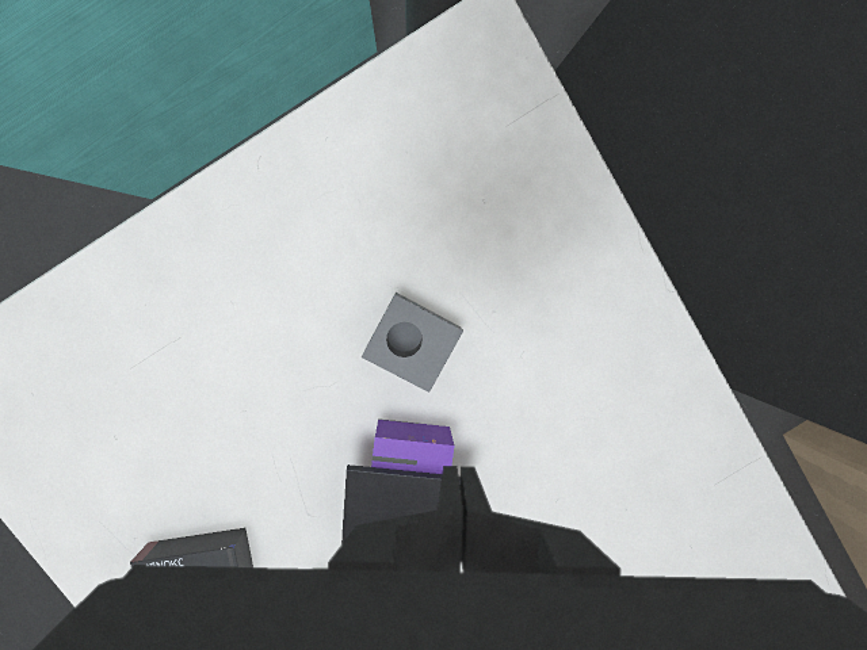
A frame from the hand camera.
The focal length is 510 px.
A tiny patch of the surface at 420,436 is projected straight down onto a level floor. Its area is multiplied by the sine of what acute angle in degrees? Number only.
2
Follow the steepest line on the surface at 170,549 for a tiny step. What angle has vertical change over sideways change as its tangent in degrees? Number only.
90
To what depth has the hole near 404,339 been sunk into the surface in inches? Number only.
1
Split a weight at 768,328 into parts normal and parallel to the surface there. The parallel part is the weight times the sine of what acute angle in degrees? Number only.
90
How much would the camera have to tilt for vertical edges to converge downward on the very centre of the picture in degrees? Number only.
8
